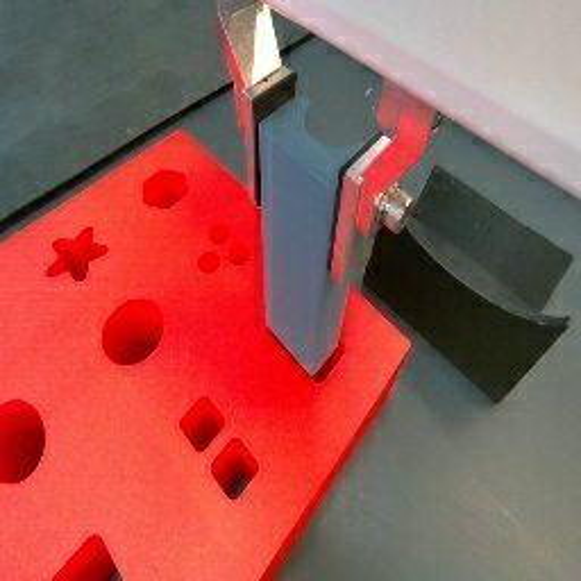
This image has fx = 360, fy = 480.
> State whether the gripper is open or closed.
Closed around an object
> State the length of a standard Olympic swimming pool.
50 metres
> Say the depth of the red board at x=137, y=409.
The camera is 184 mm from the red board at x=137, y=409.
> quick check: the surface at x=420, y=178 or the surface at x=321, y=330 closer to cam?
The closer one is the surface at x=321, y=330.
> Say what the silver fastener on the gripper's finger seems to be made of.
It seems to be made of shiny metal.
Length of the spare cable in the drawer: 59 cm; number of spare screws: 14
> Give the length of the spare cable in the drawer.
59 cm
> Report the depth value at the surface at x=78, y=407.
Roughly 183 mm.
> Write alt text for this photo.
A robot gripper holds a blue-grey block at a hole in a red shape-sorting board, with a curved black piece nearby.
